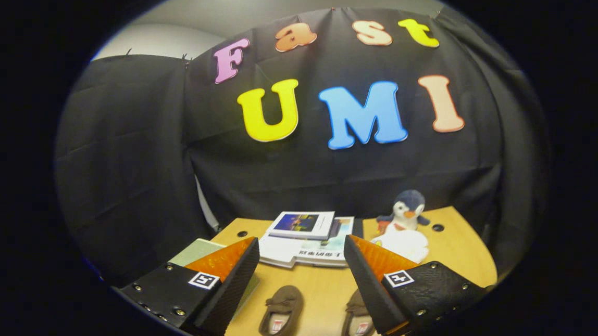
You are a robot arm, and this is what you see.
From the camera's point of view, is the point at (237, 91) more than 58 cm away?

yes

What's the range from the camera to the point at (194, 215)? In centimetres, please.

approx. 94.9 cm

Find the plush penguin and give the pixel. It may not be in the frame, in which case answer "can't see it".

(405, 219)

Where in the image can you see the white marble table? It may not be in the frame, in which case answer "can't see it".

can't see it

Depth estimate for the wooden table @ (324, 289), please. In centimetres, please. It may not be in the frame, in which case answer "can't see it".

approx. 35.4 cm

